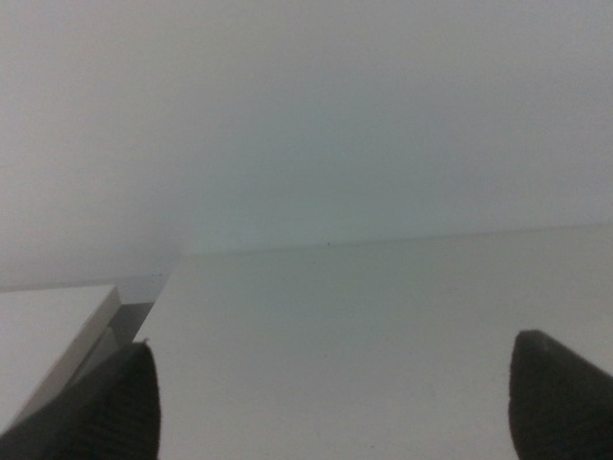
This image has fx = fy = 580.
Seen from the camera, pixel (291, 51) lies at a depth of 58.1 cm.
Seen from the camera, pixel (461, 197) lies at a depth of 63.3 cm.
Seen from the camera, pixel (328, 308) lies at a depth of 53.6 cm.
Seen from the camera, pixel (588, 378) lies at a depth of 9.2 cm.
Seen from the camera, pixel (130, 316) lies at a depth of 64.3 cm.
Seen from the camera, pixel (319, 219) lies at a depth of 65.4 cm.
